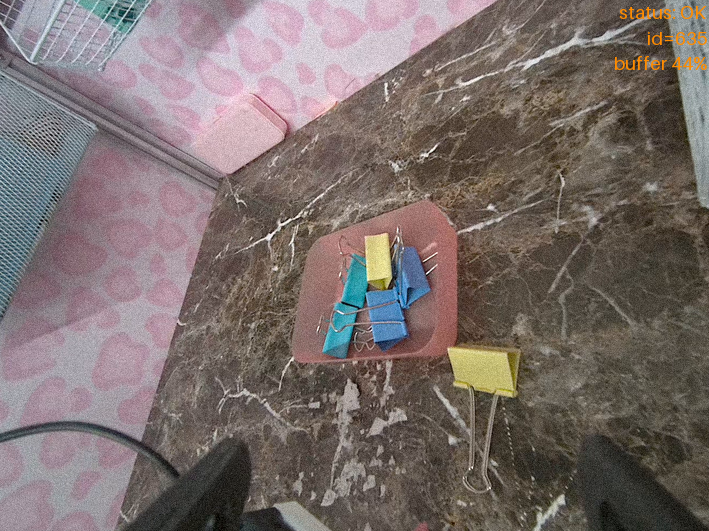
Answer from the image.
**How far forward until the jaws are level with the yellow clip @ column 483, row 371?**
Approx. 5.7 in.

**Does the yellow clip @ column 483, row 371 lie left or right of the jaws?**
Right.

